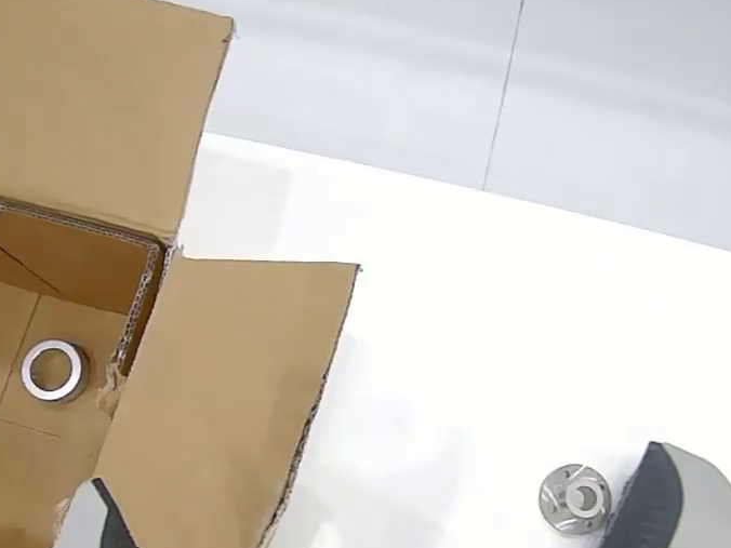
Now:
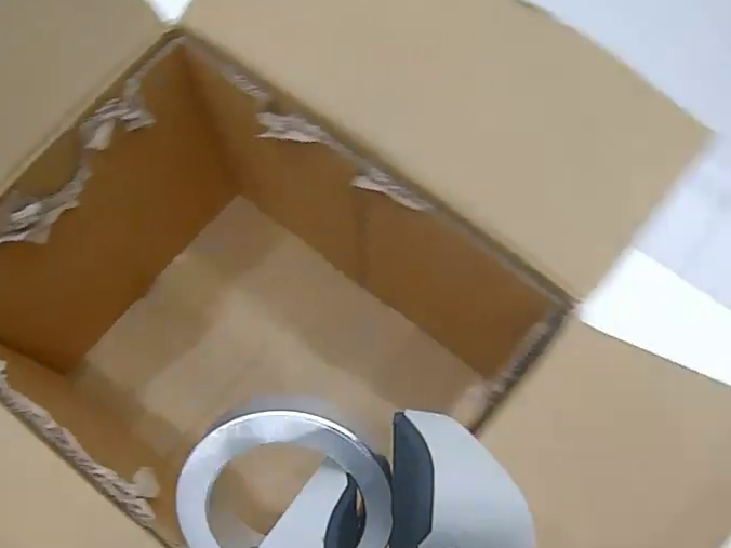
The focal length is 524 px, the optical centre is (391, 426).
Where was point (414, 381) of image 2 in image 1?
hidden
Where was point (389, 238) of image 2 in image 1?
[28, 250]
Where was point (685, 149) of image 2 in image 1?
[211, 47]
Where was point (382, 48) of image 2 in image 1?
out of view
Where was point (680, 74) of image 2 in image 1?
out of view
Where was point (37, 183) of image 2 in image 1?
out of view
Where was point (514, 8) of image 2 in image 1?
out of view
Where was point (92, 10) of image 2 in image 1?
out of view
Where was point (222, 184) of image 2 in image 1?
out of view
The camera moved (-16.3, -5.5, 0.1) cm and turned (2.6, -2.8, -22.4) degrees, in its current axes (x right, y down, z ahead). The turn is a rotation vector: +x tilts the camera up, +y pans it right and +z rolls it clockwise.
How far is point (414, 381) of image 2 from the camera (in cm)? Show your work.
Match in image 1: hidden, so can't triangulate
Estimated depth ≈ 43.2 cm
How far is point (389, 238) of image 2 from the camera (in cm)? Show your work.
Match in image 1: (28, 250)
Lens distortion: too large to triangulate
Estimated depth ≈ 35.5 cm
